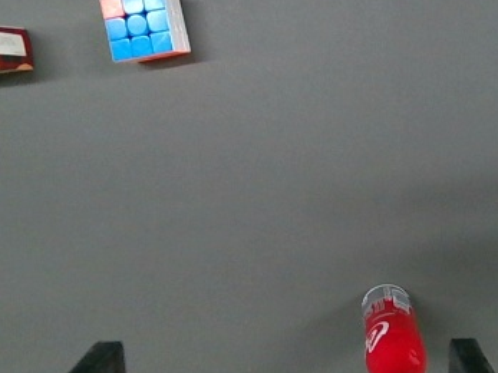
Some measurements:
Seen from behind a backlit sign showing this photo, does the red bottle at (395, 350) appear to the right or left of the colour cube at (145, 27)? left
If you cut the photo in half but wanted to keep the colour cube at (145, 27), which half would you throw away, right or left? right
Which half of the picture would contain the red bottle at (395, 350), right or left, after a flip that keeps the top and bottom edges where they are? left
